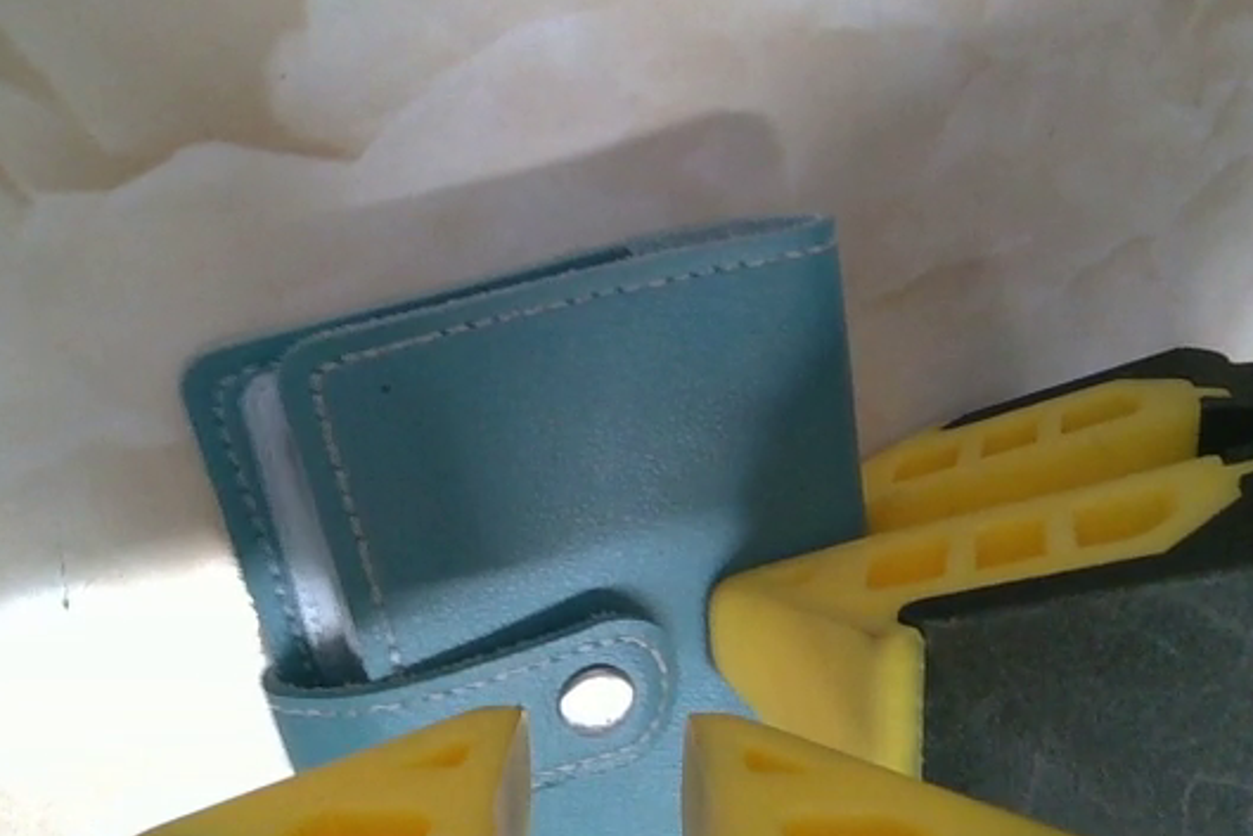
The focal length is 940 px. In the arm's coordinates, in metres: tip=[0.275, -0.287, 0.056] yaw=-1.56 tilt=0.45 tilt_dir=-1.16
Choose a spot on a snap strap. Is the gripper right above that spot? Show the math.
Snap strap: at (453, 678)
Going straight down, the gripper lands at: (530, 646)
Error right in the image ~ -0.010 m
Error up in the image ~ -0.002 m
Image right, in the arm's axes = (cos(yaw), sin(yaw)) = (cos(-1.56), sin(-1.56)) = (0.011, -1.000)
Image up, in the arm's axes = (-sin(yaw), cos(yaw)) = (1.000, 0.011)
Move = error right * image right + error up * image up = -0.010 * (0.011, -1.000) + (-0.002) * (1.000, 0.011) = (-0.002, 0.010) m
New position = tip + move = (0.275, -0.287) + (-0.002, 0.010) = (0.273, -0.277) m
Length of the move = sqrt((-0.002)**2 + 0.010**2) = 0.010 m
Lined up (within 0.02 m)? 0.010 < 0.02, so yes
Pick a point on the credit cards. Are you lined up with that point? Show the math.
Credit cards: at (297, 515)
Going straight down, the gripper lands at: (530, 646)
Error right in the image ~ -0.025 m
Error up in the image ~ 0.017 m
Image right, in the arm's axes = (cos(yaw), sin(yaw)) = (cos(-1.56), sin(-1.56)) = (0.011, -1.000)
Image up, in the arm's axes = (-sin(yaw), cos(yaw)) = (1.000, 0.011)
Move = error right * image right + error up * image up = -0.025 * (0.011, -1.000) + 0.017 * (1.000, 0.011) = (0.017, 0.025) m
New position = tip + move = (0.275, -0.287) + (0.017, 0.025) = (0.292, -0.262) m
Length of the move = sqrt(0.017**2 + 0.025**2) = 0.030 m
Lined up (within 0.02 m)? 0.030 >= 0.02, so no
